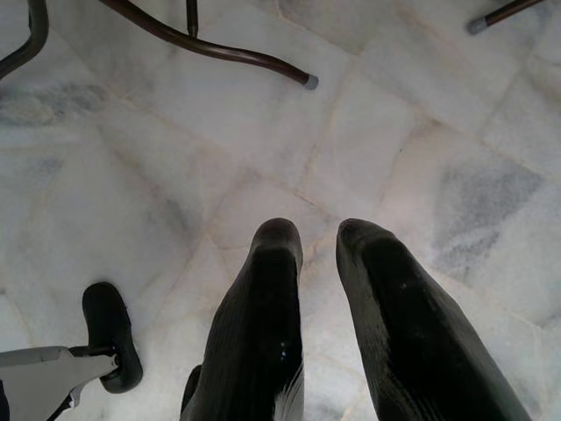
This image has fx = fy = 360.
What's the camera's distance to the spot at <252, 181>? Round it. 27 inches.
Can you tell if the spot at <5, 316> is more than 10 inches away from the camera? Yep.
camera distance: the spot at <136, 130> less than the spot at <401, 247>? Nope.
